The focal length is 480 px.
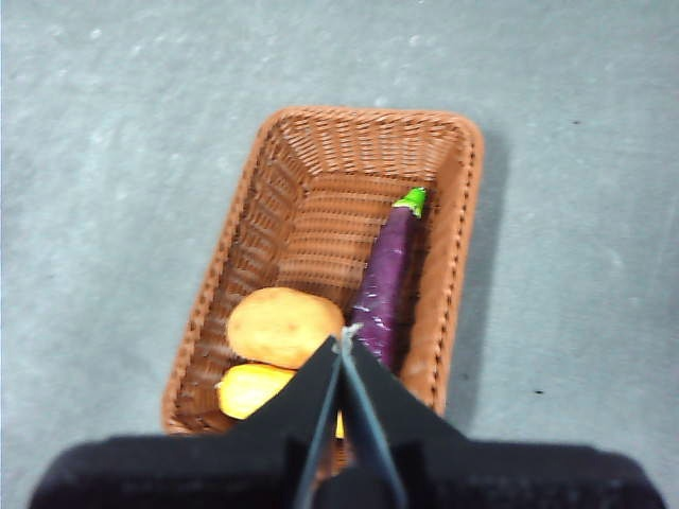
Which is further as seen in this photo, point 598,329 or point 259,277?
point 259,277

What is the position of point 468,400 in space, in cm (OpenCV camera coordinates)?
(9.0, 11.1, 35.9)

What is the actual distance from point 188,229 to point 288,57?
223 mm

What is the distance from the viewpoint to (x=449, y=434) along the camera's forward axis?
0.081 m

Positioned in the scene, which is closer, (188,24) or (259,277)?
(259,277)

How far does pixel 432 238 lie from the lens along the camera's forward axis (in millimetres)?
397

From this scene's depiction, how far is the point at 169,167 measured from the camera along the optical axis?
1.640 feet

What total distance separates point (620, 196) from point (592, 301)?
3.76 inches

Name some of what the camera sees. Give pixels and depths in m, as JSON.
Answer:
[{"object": "brown oval potato", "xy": [284, 326], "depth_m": 0.334}, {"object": "reddish-brown woven wicker basket", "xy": [457, 238], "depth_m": 0.344}]

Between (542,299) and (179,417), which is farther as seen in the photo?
(542,299)

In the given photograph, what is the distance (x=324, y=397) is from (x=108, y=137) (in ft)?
1.755

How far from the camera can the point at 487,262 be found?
0.397 metres

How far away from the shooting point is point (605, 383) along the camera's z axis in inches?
13.59

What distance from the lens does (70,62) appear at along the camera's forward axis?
59.7 cm

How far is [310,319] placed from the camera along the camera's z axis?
33.5cm

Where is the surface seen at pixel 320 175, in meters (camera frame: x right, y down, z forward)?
(-0.026, -0.073, 0.451)

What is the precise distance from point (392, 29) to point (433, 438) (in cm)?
51.9

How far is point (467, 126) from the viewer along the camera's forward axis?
1.227ft
